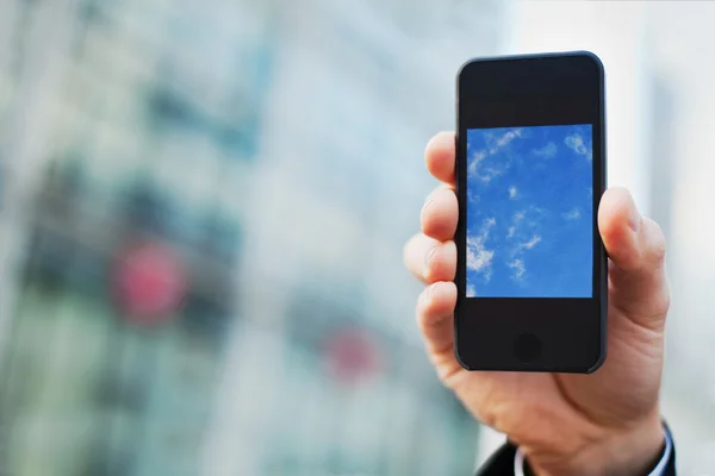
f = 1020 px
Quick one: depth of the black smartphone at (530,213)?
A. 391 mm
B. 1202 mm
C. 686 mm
A
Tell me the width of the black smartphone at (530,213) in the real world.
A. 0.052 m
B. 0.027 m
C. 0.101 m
A
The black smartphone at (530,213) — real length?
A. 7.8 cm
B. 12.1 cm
B
